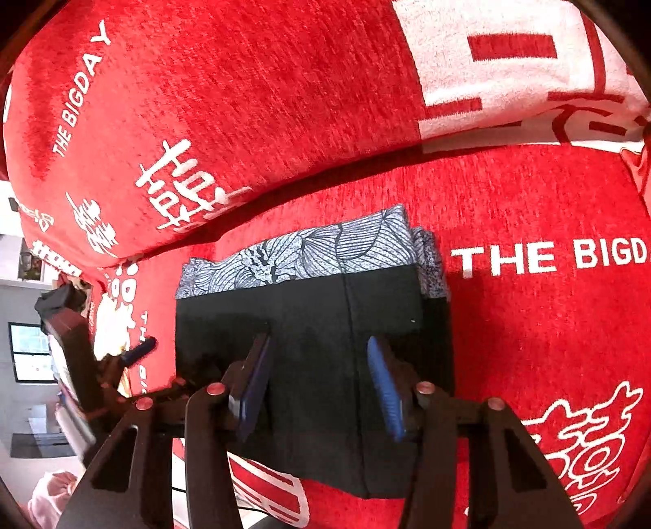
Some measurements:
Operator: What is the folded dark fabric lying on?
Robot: Red fabric with white printing
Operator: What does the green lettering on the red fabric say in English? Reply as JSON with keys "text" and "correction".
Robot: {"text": "THE BIGDAY", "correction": "The lettering is white, not green."}
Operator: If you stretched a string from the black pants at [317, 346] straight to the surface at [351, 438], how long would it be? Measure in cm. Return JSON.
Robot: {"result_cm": 6.3}
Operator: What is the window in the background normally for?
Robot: Letting in daylight
